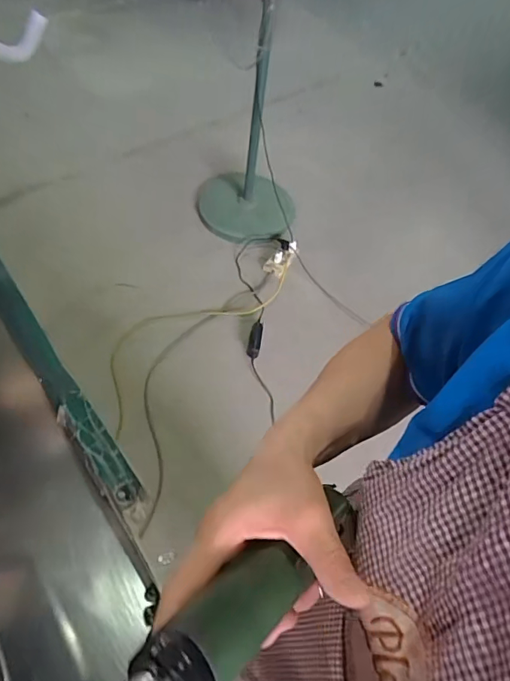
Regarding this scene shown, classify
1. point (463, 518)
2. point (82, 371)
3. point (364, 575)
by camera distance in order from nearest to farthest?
point (463, 518), point (364, 575), point (82, 371)

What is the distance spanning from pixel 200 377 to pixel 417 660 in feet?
4.437

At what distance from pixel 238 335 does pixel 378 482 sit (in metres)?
1.336

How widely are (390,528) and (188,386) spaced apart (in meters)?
1.315

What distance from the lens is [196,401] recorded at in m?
1.557

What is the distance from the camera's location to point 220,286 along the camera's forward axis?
5.845 ft

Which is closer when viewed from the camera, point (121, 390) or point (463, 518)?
point (463, 518)

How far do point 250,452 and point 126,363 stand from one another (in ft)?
1.700

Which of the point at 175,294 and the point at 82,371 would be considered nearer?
the point at 82,371

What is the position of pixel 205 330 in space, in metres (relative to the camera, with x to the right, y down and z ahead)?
(-0.174, -0.037, 1.618)

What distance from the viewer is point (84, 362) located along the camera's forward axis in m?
1.484

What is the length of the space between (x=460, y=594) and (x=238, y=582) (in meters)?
0.109

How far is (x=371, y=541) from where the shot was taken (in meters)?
0.286

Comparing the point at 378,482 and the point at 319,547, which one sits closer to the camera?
the point at 319,547

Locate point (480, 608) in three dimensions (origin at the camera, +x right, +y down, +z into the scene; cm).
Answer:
(10.5, 12.4, 21.3)

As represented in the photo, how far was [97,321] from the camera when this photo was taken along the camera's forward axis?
182.7 cm

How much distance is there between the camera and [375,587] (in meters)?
0.273

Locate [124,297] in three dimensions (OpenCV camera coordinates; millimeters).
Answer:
(-511, -167, 1794)

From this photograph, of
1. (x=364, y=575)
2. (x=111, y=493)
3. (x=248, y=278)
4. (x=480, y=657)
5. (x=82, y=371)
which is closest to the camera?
(x=480, y=657)

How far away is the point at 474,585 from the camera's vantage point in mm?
218

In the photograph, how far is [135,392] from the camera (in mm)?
1553

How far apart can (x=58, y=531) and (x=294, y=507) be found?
2.601 feet

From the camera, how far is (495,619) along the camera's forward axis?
20.6cm
